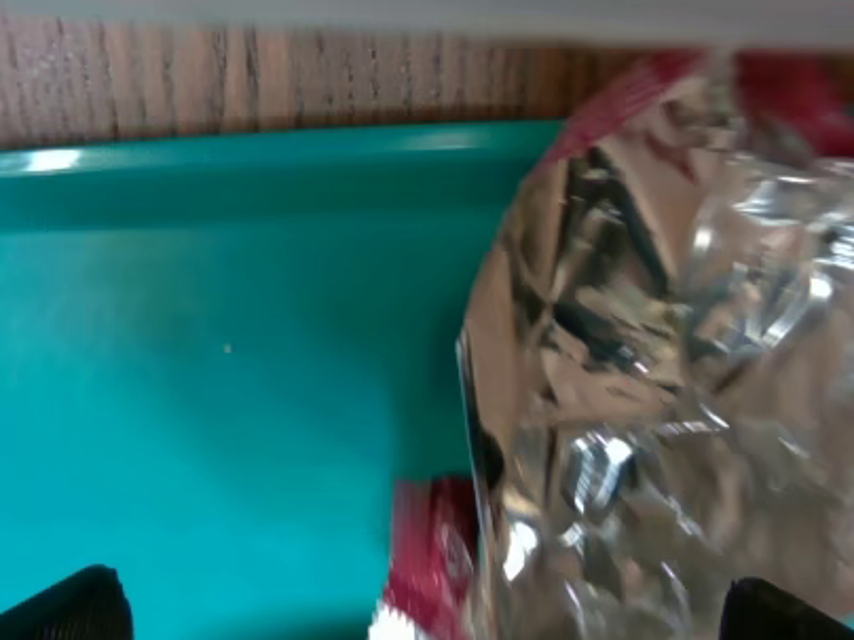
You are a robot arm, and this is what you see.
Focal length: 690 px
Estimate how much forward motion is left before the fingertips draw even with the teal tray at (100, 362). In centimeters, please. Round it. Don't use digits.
six centimetres
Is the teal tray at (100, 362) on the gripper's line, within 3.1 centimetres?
no
